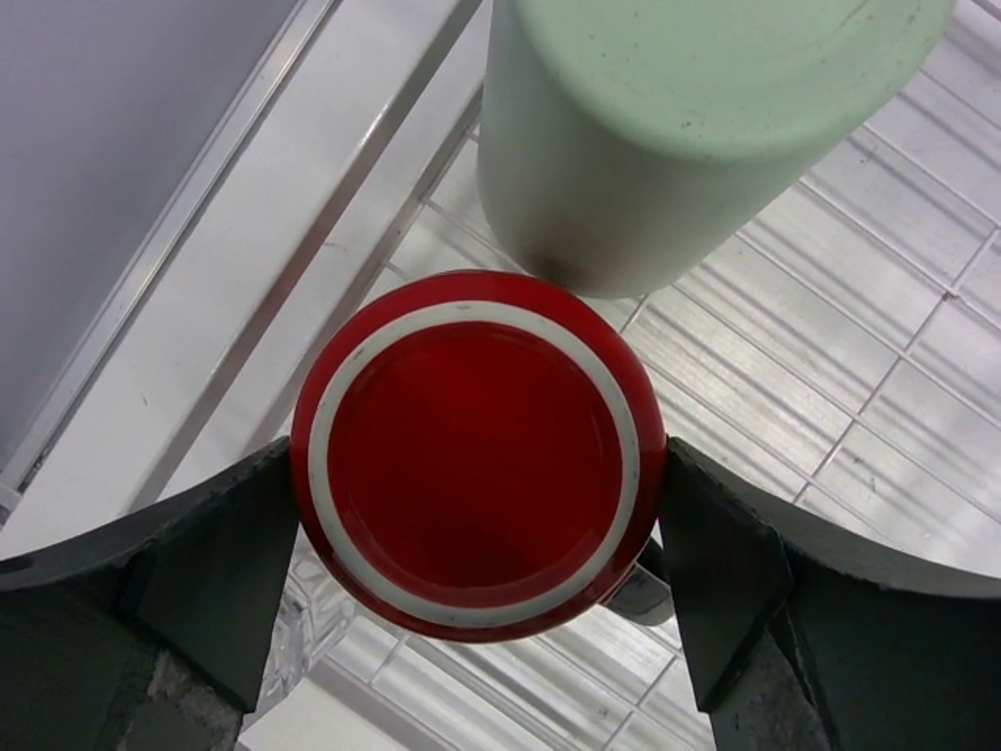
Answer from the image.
At a 10 centimeters opening, is the red cup too wide for the gripper fingers? -> Nope
Using the wrist camera's axes, express the position of the red cup at (474,446) relative to the rack at (876,313) as left/right, up/down and forward/back distances. Measure in cm. -> Left: 15.9 centimeters, down: 4.1 centimeters and back: 12.3 centimeters
